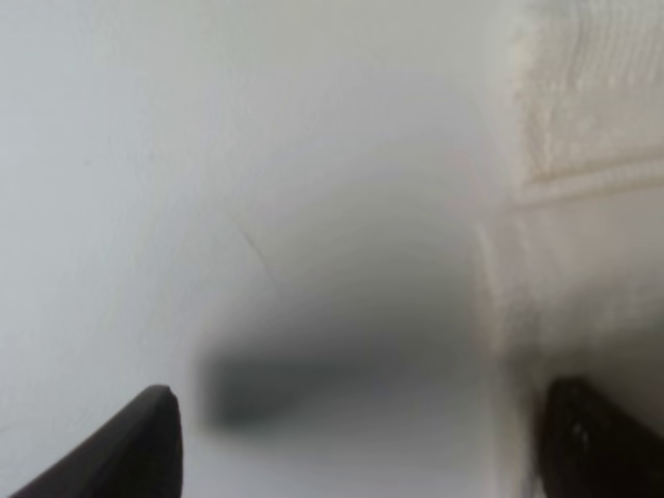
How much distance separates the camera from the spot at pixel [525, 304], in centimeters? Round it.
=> approx. 11 centimeters
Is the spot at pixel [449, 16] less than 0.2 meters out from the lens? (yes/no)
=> yes
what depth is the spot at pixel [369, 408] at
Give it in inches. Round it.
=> approx. 5 inches
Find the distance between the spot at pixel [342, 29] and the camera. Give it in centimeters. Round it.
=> approx. 10 centimeters
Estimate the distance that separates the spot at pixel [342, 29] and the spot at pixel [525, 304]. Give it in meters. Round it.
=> approx. 0.06 meters
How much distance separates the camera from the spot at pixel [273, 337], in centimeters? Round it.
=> approx. 12 centimeters
